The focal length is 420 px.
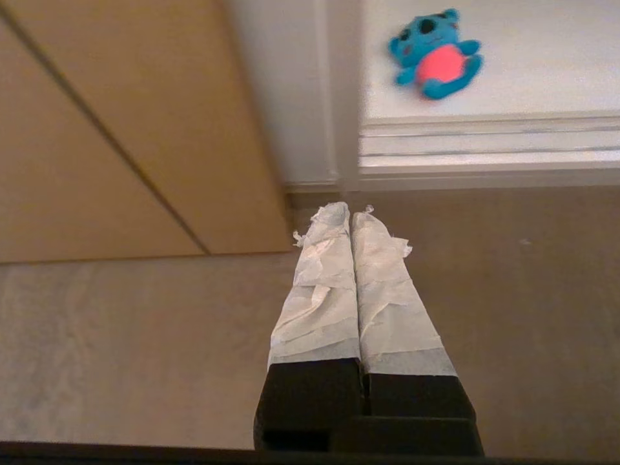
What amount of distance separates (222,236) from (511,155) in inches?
19.71

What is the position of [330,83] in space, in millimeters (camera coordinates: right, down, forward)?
(26, -188, 532)

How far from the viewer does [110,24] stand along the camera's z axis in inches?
12.38

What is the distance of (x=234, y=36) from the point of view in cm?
35.6

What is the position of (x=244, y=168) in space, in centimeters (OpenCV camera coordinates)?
(-7.6, -7.3, 48.8)

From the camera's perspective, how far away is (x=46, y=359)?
708 mm

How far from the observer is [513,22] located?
815 millimetres

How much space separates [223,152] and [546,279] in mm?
559

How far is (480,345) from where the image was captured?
0.654m

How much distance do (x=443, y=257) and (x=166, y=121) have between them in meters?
0.502

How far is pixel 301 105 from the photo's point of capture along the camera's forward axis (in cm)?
55.7

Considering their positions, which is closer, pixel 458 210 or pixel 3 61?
pixel 3 61

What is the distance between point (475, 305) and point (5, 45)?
673mm

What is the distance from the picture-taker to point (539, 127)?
28.57 inches

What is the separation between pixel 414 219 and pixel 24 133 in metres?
0.583

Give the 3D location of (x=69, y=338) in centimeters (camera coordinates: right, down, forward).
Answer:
(-41.7, 18.5, 71.8)

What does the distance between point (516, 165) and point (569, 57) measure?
0.810 ft

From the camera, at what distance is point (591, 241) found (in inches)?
27.87

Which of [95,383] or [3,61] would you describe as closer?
[3,61]

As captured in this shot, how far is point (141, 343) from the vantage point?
0.700 m

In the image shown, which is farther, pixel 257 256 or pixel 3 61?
pixel 257 256
